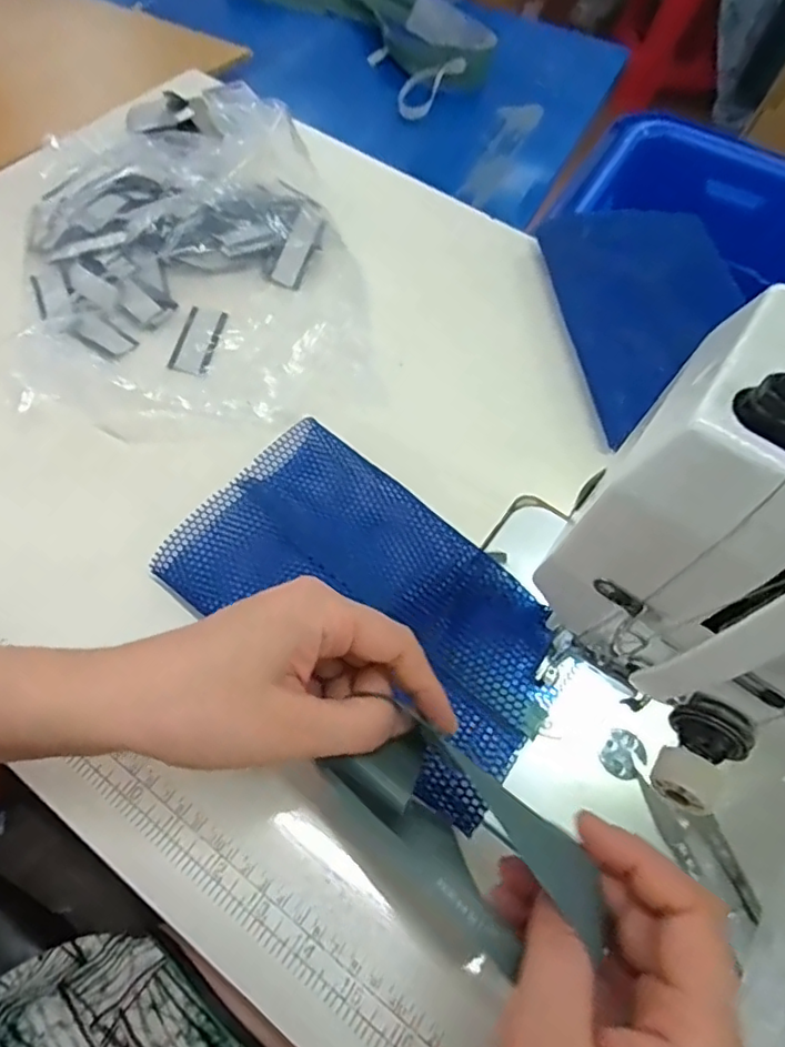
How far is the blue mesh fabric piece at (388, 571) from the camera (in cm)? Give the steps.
Edges: (222, 490), (527, 742)
True span ≈ 21.4 cm
Span in pixels = √((527 − 222)² + (742 − 490)²) = 396 px
Focal length ≈ 640 px
Distance = focal length × true span / span in pixels = 640 × 21.4 / 396 = 34.6 cm
